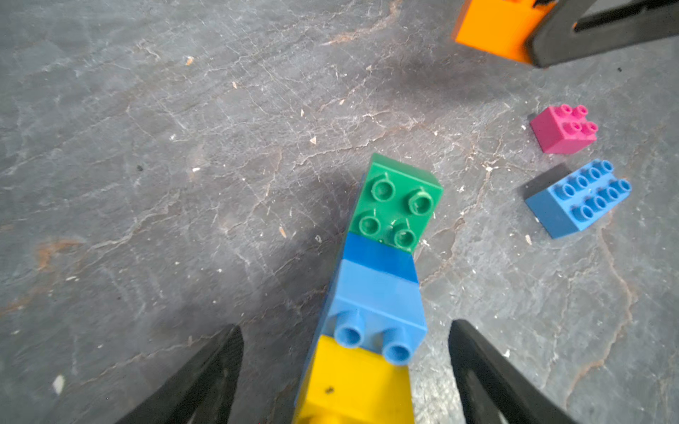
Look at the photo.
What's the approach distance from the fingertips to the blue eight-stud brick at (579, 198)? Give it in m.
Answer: ~0.084 m
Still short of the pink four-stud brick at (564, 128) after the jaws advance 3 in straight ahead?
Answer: yes
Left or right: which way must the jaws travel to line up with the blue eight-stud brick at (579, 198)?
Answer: right
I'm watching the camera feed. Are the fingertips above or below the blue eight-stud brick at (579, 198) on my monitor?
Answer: below
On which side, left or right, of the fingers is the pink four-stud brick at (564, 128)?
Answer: right
